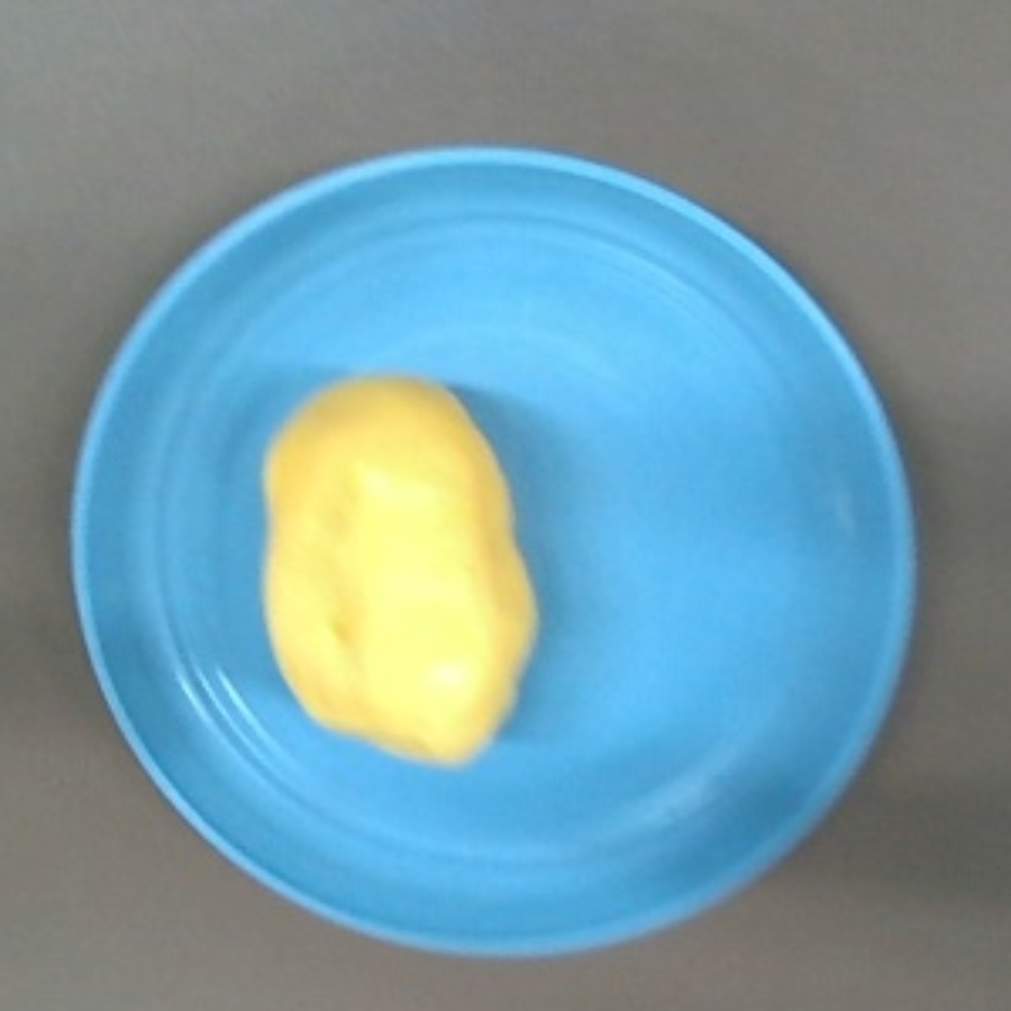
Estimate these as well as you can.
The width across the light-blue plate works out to 7.8 inches.
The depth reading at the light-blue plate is 12.3 inches.
